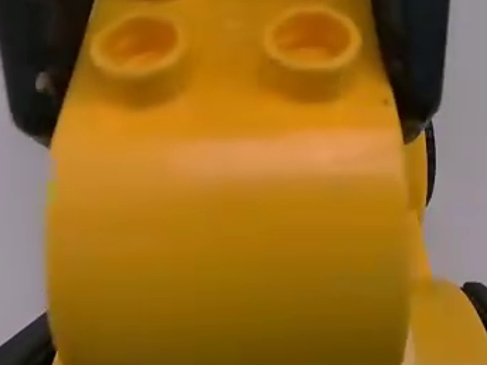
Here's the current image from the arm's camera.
Distance from the fingertips to the yellow curved block at [227, 242]: 5.1 centimeters.
